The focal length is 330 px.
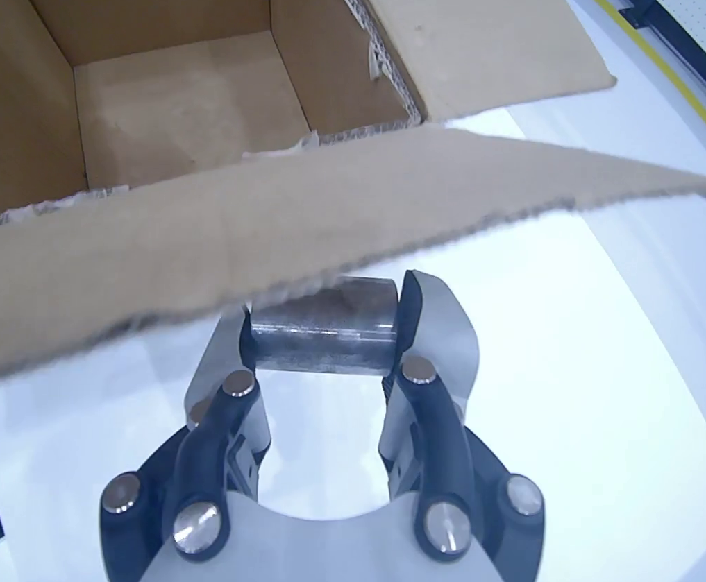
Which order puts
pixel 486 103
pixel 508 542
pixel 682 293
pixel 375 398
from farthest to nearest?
pixel 682 293 → pixel 375 398 → pixel 486 103 → pixel 508 542

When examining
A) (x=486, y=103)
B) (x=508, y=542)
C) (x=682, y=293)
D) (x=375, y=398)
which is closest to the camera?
(x=508, y=542)

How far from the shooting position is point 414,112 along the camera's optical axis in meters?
0.176

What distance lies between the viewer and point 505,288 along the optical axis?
0.321 meters

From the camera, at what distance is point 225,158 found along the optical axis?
1.024 ft

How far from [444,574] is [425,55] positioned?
0.211 metres

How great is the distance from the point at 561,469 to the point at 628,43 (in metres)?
2.199

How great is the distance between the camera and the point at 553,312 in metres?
0.322

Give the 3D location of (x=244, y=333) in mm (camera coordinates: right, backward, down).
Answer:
(-35, -105, 15)

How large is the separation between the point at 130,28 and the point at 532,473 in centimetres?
55.4

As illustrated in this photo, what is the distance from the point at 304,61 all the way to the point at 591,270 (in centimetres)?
34.8

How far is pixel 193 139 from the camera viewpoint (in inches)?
12.32

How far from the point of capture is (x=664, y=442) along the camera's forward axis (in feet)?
0.992

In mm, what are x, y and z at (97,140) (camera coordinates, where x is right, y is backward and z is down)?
(-247, -299, -143)

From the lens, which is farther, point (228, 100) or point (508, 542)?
point (228, 100)

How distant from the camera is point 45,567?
0.209m

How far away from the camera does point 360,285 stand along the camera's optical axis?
4.65 inches

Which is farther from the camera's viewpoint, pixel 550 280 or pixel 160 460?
pixel 550 280

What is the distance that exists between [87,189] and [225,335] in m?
0.294

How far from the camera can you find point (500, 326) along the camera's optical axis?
0.310 metres

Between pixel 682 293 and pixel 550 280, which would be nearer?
pixel 550 280

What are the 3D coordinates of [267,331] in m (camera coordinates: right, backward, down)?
(-0.029, -0.108, 0.015)

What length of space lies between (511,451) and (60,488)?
0.346 m
